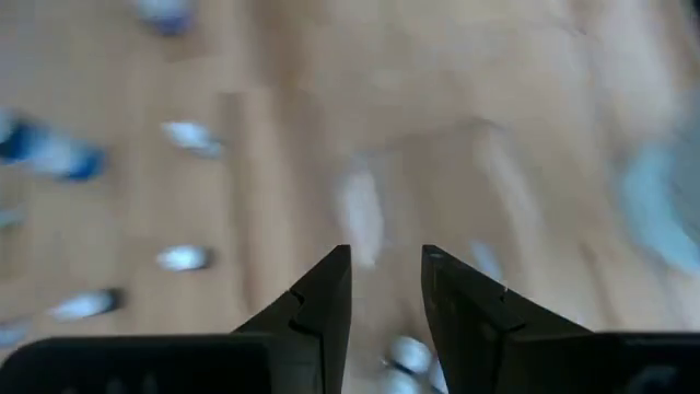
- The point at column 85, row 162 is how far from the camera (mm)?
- 290 mm.
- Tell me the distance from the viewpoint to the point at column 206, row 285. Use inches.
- That's 11 in.
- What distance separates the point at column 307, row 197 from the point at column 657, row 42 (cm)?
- That's roughly 32 cm.
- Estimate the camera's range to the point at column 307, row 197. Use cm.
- About 29 cm.
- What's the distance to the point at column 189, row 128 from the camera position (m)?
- Looks like 0.26 m.
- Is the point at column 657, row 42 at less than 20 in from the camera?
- Yes
